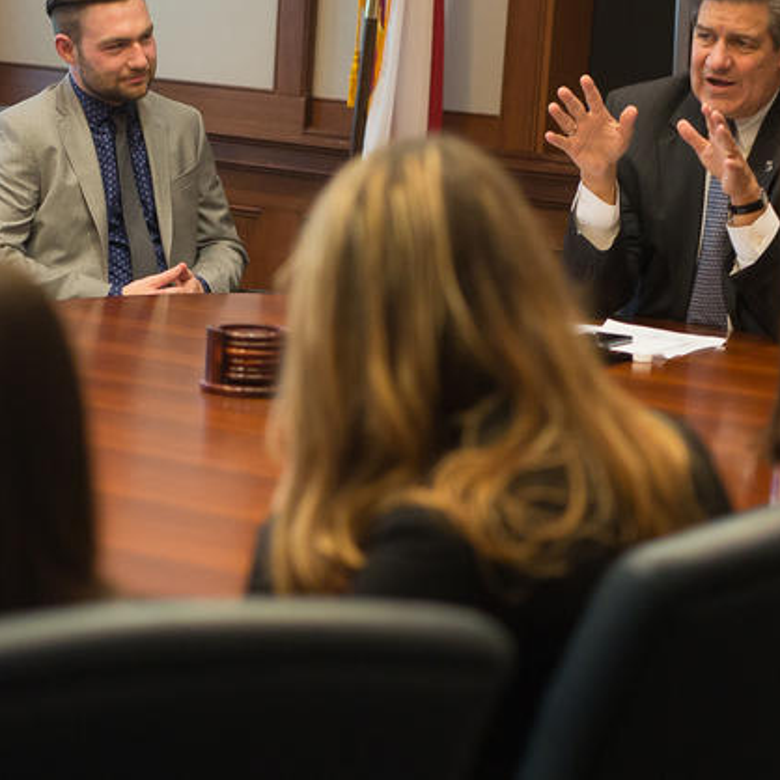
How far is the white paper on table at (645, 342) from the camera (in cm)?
360.6
